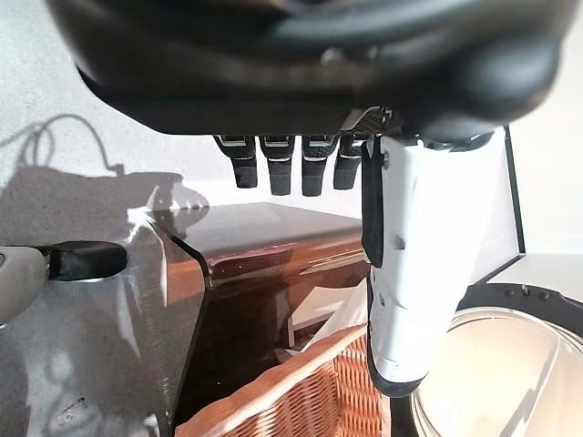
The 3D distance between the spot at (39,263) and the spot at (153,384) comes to 320 mm.
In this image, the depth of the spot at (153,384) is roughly 577 mm.
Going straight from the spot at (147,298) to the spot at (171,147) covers 319 mm.
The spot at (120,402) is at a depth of 540 mm.
